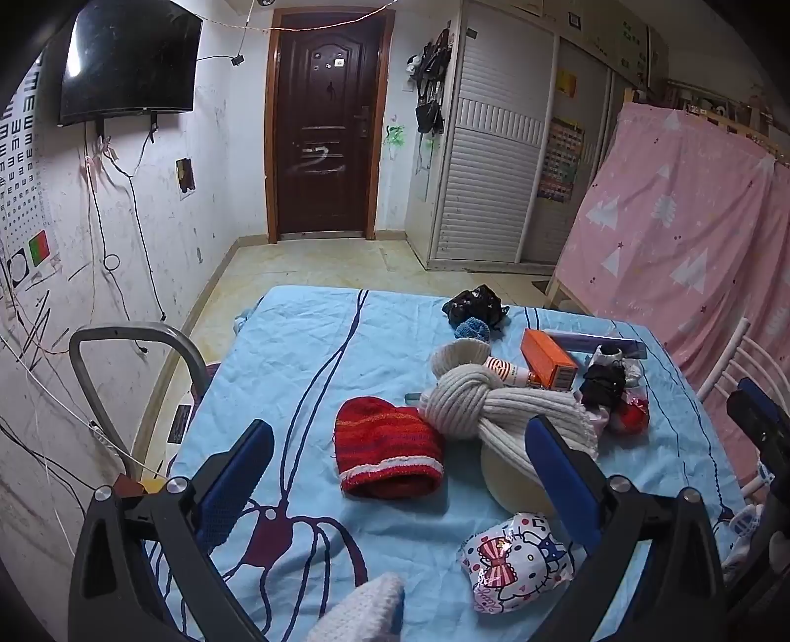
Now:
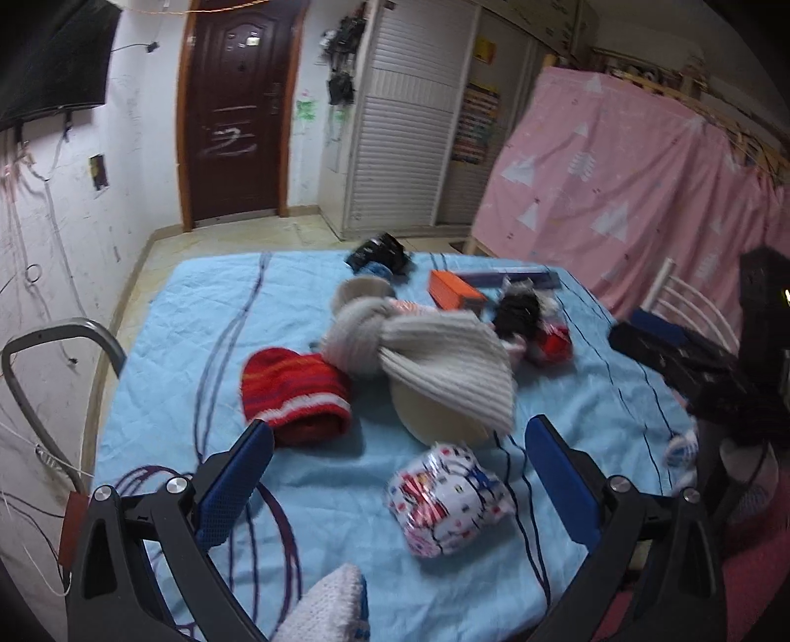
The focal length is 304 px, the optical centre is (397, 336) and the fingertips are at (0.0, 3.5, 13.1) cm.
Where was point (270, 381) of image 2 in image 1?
[366, 431]
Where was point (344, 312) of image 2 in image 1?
[448, 376]
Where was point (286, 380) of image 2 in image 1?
[383, 434]
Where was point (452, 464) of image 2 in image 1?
[529, 534]
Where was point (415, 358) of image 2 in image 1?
[512, 432]
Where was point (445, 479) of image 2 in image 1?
[520, 547]
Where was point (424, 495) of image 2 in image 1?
[498, 559]
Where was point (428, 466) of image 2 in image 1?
[507, 534]
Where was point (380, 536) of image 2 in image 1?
[448, 589]
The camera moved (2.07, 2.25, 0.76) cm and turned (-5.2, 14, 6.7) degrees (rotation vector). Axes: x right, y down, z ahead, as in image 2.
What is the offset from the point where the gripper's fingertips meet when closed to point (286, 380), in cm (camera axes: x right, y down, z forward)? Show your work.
In image 1: (383, 434)
Lens distortion: small
Corrected for the turn = (383, 434) rotated by (5.2, -14, -6.7) degrees = (318, 413)
Disparity in y = 413 − 380 = 33 px
Pixels from centre = 413 − 336 = 77 px
Depth = (focal length × move down − pixels from centre × move ahead) / disparity = (304 × 2.25 − 77 × 0.76) / 33 = (684 − 58.52) / 33 = 625.48 / 33 = 19.0 cm
Right of the camera ≈ -7.3 cm
Down from the camera ≈ 2.9 cm
From the fingertips = (right, down, depth) − fingertips = (-7.3, 2.9, 19.0) − (0.0, 3.5, 13.1) = (-7.3, -0.6, 5.9) cm
Between the fingers? no
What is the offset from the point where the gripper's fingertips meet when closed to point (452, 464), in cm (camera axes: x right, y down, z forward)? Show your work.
In image 1: (529, 534)
Lens distortion: too large to triangulate
Estimated depth ≈ 14.7 cm
Right of the camera ≈ 2.9 cm
Down from the camera ≈ 6.7 cm
From the fingertips = (right, down, depth) − fingertips = (2.9, 6.7, 14.7) − (0.0, 3.5, 13.1) = (2.9, 3.2, 1.6) cm
Between the fingers? no
